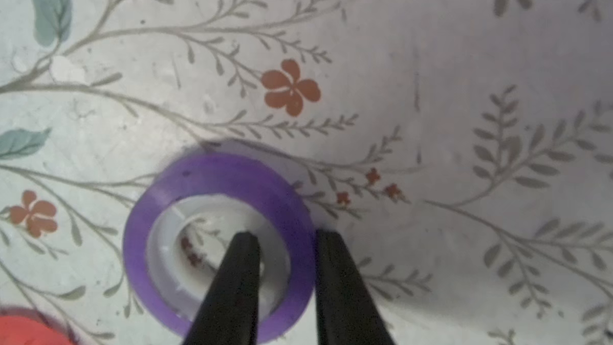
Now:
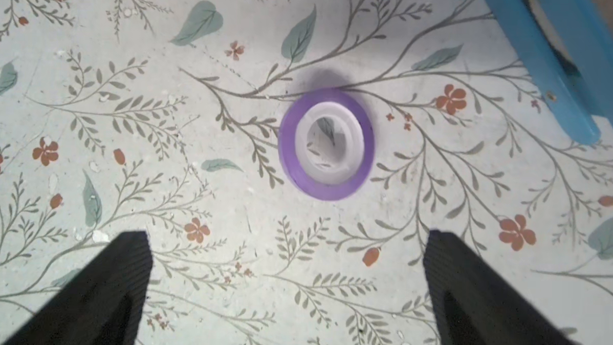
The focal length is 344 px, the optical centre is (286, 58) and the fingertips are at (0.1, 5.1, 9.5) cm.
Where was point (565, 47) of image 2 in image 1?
out of view
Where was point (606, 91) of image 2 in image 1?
out of view
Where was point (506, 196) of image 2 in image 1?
out of view
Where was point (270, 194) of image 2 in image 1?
[488, 30]
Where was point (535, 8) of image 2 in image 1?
out of view
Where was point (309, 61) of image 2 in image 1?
out of view
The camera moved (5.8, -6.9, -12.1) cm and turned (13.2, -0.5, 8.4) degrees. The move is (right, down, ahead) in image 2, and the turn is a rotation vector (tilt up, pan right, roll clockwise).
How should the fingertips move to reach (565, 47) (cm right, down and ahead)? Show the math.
In image 1: out of view, so can't triangulate
Depth: about 14.9 cm
Right of the camera = (x - centre x) * depth / focal length = (565 - 286) * 14.9 / 344 = 12.1 cm
Down from the camera = (y - centre y) * depth / focal length = (47 - 58) * 14.9 / 344 = -0.5 cm
From the fingertips = (right, down, depth) - fingertips = (12.1, -0.5, 14.9) - (0.1, 5.1, 9.5) = (12.0, -5.6, 5.4) cm
Between the fingers? no
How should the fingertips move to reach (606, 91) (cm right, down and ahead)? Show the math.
In image 1: out of view, so can't triangulate
Depth: about 14.0 cm
Right of the camera = (x - centre x) * depth / focal length = (606 - 286) * 14.0 / 344 = 13.0 cm
Down from the camera = (y - centre y) * depth / focal length = (91 - 58) * 14.0 / 344 = 1.3 cm
From the fingertips = (right, down, depth) - fingertips = (13.0, 1.3, 14.0) - (0.1, 5.1, 9.5) = (12.9, -3.8, 4.5) cm
Between the fingers? no
